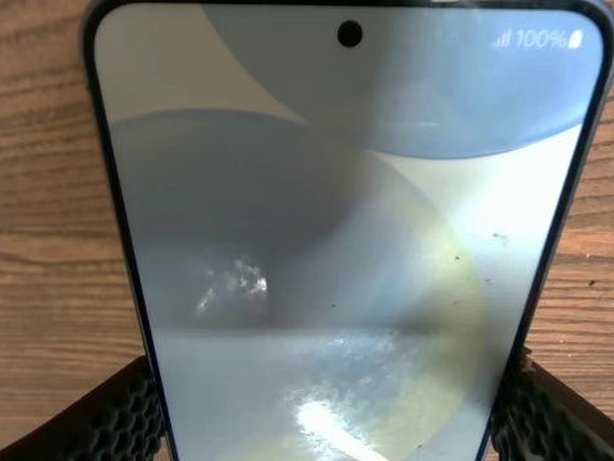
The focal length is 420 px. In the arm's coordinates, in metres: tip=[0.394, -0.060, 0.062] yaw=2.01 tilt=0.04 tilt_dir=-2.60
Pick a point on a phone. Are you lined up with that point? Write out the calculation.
Phone: at (346, 138)
Going straight down, the gripper lands at: (308, 378)
Gap right in the image: about 0.005 m
Gap up in the image: about 0.057 m
Image right, in the arm's axes = (cos(yaw), sin(yaw)) = (cos(2.01), sin(2.01)) = (-0.425, 0.905)
Image up, in the arm's axes = (-sin(yaw), cos(yaw)) = (-0.905, -0.425)
Move = gap right * image right + gap up * image up = 0.005 * (-0.425, 0.905) + 0.057 * (-0.905, -0.425) = (-0.054, -0.020) m
New position = tip + move = (0.394, -0.060) + (-0.054, -0.020) = (0.340, -0.080) m
Distance to move = sqrt((-0.054)^2 + (-0.020)^2) = 0.058 m
Lined up (within 0.02 m)? 0.058 >= 0.02, so no
